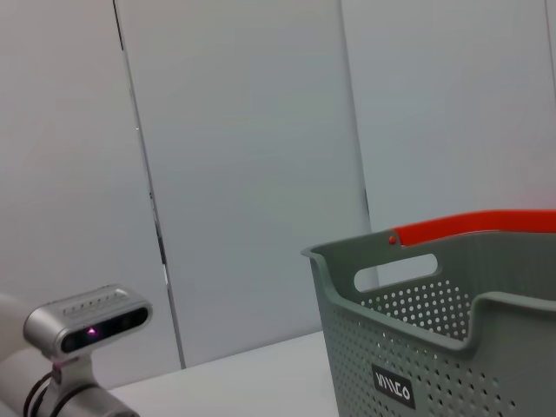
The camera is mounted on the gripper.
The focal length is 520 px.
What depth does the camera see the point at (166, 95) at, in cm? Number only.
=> 83.2
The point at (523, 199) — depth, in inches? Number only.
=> 25.1
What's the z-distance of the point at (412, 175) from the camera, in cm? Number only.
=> 82.1
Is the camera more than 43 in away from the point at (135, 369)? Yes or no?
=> no
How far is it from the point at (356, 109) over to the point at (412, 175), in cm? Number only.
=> 17.6
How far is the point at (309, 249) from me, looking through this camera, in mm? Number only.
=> 560
